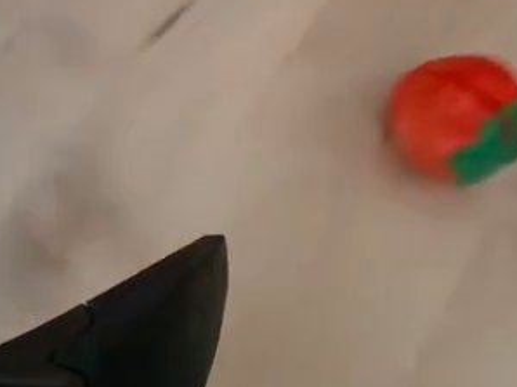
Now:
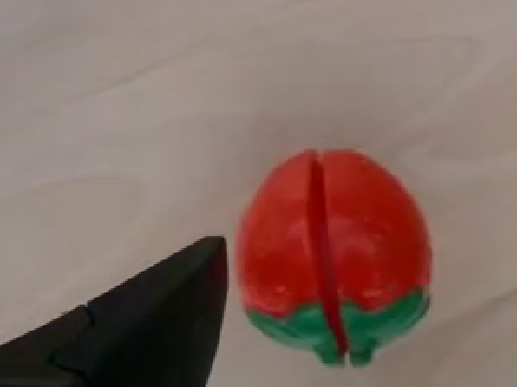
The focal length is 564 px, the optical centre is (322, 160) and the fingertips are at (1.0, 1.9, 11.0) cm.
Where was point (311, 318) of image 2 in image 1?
[489, 128]
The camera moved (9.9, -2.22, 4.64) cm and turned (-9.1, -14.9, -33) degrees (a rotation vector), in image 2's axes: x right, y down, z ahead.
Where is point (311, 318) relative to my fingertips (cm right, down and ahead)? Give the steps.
In image 1: (489, 128)
Lens distortion: small
Corrected for the turn = (489, 128) rotated by (9.1, 14.9, 33) degrees = (676, 187)
Shift in x = 676 − 311 = 365 px
Pixels from centre = 676 − 322 = 354 px
Depth = (focal length × move right − pixels from centre × move ahead) / shift = (564 × 9.9 − 354 × 4.64) / 365 = (5583.6 − 1642.56) / 365 = 3941.04 / 365 = 10.8 cm
Right of the camera = (x − centre x) × depth / focal length = (311 − 322) × 10.8 / 564 = -0.2 cm
Down from the camera = (y − centre y) × depth / focal length = (318 − 160) × 10.8 / 564 = 3.0 cm
From the fingertips = (right, down, depth) − fingertips = (-0.2, 3.0, 10.8) − (1.0, 1.9, 11.0) = (-1.2, 1.1, -0.2) cm
If I closed now, would that point be between the fingertips? maybe
